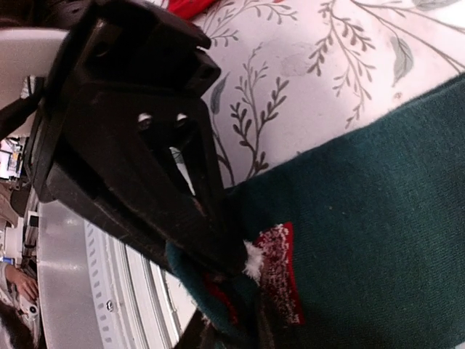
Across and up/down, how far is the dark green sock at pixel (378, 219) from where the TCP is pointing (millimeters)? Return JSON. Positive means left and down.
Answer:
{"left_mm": -47, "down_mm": -42}
